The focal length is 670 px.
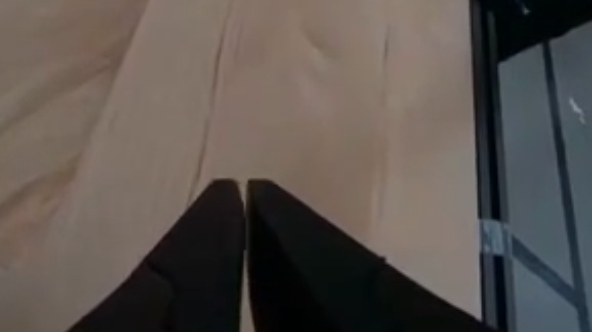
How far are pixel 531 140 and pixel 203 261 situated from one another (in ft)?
8.518

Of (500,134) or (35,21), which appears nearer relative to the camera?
(35,21)

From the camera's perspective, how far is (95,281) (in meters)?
0.137

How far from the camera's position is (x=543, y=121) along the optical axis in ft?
8.789

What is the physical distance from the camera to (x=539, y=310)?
82.72 inches

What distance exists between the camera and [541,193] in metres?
2.415

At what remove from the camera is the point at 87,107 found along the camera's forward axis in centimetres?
14.9

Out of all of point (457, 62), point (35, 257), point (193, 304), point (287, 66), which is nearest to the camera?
point (193, 304)

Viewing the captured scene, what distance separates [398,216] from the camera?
0.226 m

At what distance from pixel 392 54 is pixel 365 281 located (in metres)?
0.198

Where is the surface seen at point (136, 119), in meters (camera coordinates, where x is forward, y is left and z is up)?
(0.159, 0.039, 0.011)

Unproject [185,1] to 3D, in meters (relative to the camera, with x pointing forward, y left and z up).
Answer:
(0.187, 0.032, 0.048)

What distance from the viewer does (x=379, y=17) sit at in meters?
0.267

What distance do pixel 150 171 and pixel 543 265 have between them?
222.5 cm

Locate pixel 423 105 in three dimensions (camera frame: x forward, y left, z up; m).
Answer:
(0.265, -0.048, 0.024)

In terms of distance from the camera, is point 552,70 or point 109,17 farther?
point 552,70

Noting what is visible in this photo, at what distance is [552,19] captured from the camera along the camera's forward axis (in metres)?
0.576

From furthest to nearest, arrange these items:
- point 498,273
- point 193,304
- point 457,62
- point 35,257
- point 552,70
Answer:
1. point 552,70
2. point 457,62
3. point 498,273
4. point 35,257
5. point 193,304

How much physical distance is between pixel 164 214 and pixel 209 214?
2.75 inches

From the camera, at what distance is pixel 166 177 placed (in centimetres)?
16.1

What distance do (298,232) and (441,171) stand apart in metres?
0.179

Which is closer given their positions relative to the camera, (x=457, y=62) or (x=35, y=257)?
(x=35, y=257)

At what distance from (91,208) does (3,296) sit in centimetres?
2.8
